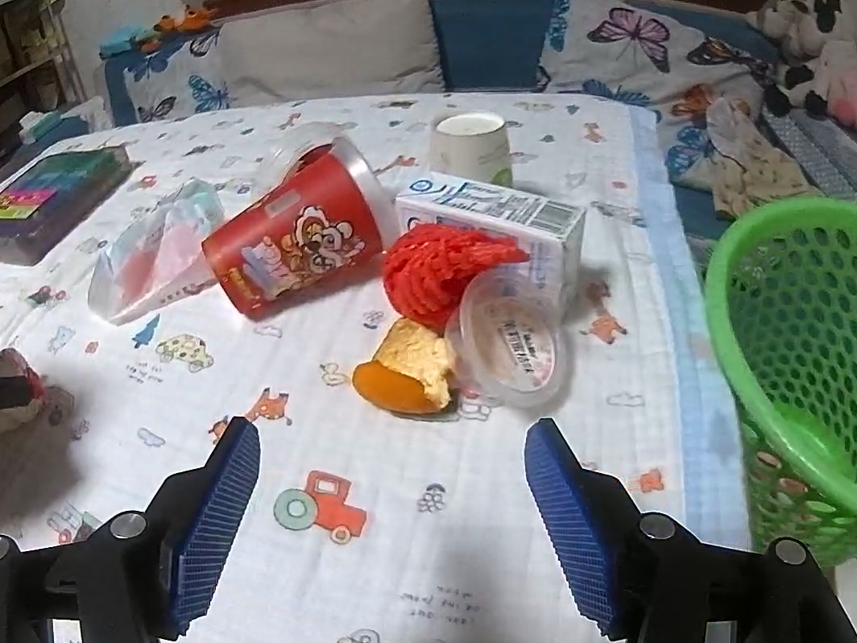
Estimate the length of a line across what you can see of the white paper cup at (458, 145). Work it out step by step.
True size ≈ 5.5 cm
Edge pixels: (429, 143), (509, 150)
Size in pixels = √((509 − 429)² + (150 − 143)²) = 80 px
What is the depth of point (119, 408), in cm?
27.5
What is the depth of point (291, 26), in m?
1.158
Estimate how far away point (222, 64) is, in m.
1.261
